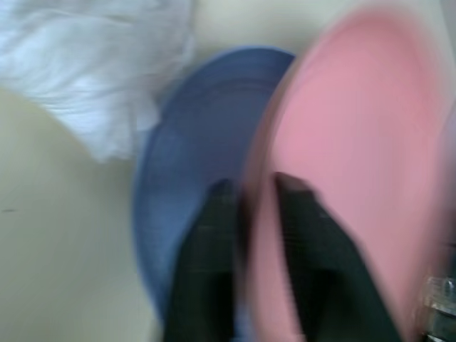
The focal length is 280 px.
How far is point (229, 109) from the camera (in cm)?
16.4
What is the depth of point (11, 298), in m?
0.115
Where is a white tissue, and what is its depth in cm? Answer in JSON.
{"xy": [92, 60], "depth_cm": 10.4}
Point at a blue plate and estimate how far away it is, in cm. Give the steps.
Position in the image: (198, 146)
Edge pixels: (140, 270), (246, 47)
Span in the image = sqrt((246 - 140)^2 + (270 - 47)^2) = 247 px
Physical span: about 13.5 cm
Distance = focal length * physical span / span in the image = 280 * 13.5 / 247 = 15.3 cm
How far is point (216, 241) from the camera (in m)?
0.066
